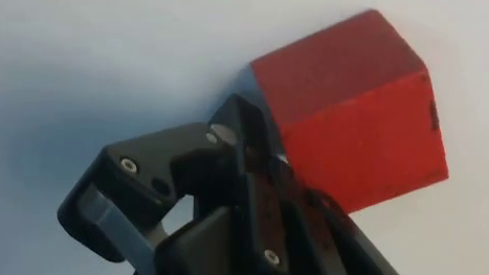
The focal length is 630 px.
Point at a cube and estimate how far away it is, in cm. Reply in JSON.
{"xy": [349, 112], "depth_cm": 20.1}
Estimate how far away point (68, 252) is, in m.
0.309
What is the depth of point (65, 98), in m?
0.254
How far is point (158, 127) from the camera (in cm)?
26.6
